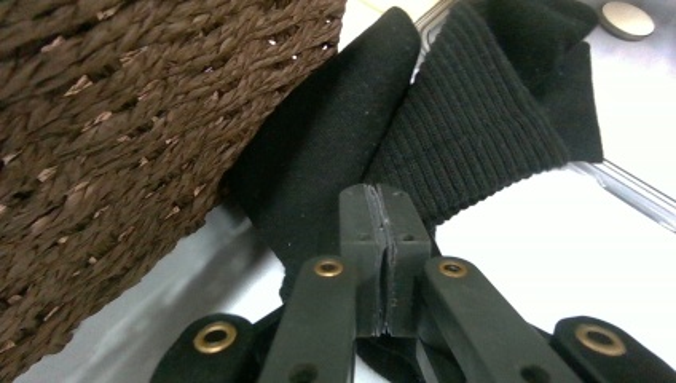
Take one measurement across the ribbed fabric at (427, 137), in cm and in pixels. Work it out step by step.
Real size ≈ 5.4 cm
Edge pixels: (366, 178), (518, 78)
Size in the image = √((518 − 366)² + (178 − 78)²) = 182 px
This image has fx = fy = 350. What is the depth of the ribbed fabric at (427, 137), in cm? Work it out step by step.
Distance from the camera = focal length × real size / size in the image = 350 × 5.4 / 182 = 10.4 cm
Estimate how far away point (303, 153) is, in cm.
11.7
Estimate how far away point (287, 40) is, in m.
0.110
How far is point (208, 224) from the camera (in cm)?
13.4
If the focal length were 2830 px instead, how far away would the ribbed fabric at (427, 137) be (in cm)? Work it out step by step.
Distance from the camera = focal length × real size / size in the image = 2830 × 5.4 / 182 = 84.0 cm
